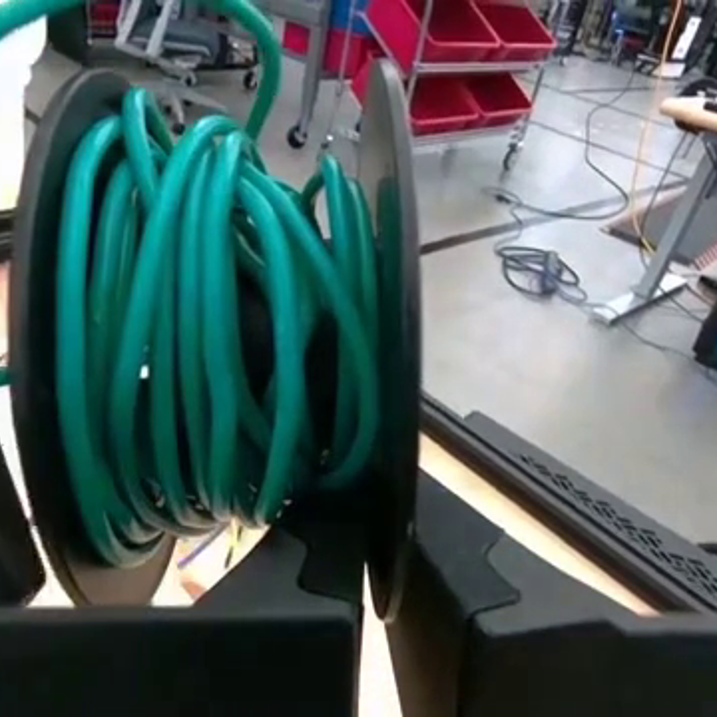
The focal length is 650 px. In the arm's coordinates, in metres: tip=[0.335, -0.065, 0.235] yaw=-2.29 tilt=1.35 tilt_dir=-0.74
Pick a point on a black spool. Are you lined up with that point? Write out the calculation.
Black spool: at (395, 299)
Where the gripper would land if it went straight down: (369, 471)
Offset right in the picture ≈ -0.003 m
Offset up in the picture ≈ -0.010 m (measured parallel to the ground, though from here the point appears above the landing spot)
Picture right, in the arm's axes = (cos(yaw), sin(yaw)) = (cos(-2.29), sin(-2.29)) = (-0.659, -0.752)
Picture up, in the arm's axes = (-sin(yaw), cos(yaw)) = (0.752, -0.659)
Move = offset right * picture right + offset up * picture up = -0.003 * (-0.659, -0.752) + (-0.010) * (0.752, -0.659) = (-0.006, 0.009) m
Target = tip + move = (0.335, -0.065) + (-0.006, 0.009) = (0.329, -0.056) m
Distance to move = sqrt((-0.006)^2 + 0.009^2) = 0.011 m
Lined up (within 0.02 m)? 0.011 < 0.02, so yes
